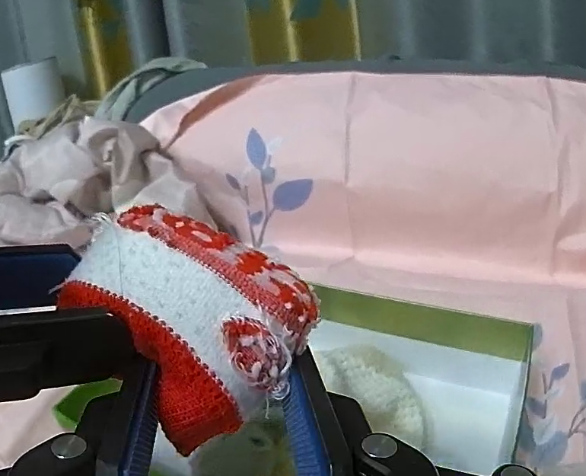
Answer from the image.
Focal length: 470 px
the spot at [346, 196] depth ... 54.7 centimeters.
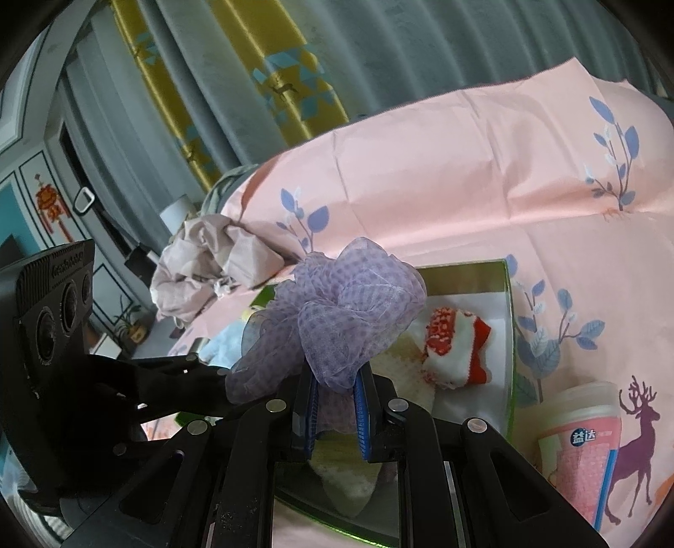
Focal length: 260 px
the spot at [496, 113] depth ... 26.4 centimeters.
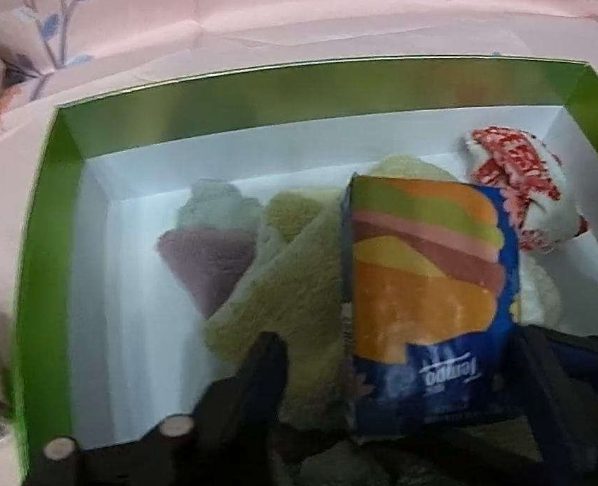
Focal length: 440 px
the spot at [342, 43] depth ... 29.5 centimeters.
